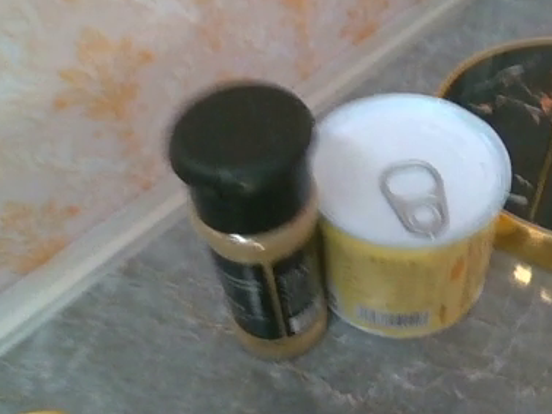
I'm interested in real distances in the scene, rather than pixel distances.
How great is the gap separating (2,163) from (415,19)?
0.970 feet

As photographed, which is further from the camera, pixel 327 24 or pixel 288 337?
pixel 327 24

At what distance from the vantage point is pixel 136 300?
252 millimetres

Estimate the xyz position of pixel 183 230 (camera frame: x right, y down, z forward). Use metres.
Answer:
(-0.043, 0.011, 0.277)

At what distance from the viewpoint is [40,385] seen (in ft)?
0.756

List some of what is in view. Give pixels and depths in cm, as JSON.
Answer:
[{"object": "black-capped bottle", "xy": [248, 227], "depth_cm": 16.3}, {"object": "pull-tab can", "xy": [412, 215], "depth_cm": 18.9}]

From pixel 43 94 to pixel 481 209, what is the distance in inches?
8.37

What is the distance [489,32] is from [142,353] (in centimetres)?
28.7

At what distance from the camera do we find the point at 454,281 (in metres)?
0.201

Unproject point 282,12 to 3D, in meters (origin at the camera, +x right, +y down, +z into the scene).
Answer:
(0.005, -0.124, 0.374)

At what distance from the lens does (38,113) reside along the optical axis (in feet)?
0.955

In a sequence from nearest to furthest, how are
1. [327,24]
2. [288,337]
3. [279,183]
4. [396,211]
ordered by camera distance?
1. [279,183]
2. [396,211]
3. [288,337]
4. [327,24]

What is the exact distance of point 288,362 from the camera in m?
0.223

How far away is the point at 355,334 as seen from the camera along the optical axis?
0.745 ft

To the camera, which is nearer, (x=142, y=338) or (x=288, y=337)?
(x=288, y=337)

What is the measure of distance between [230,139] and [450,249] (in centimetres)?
8.2

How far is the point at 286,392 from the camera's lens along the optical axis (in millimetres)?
214

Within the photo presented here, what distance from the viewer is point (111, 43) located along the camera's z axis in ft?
0.986
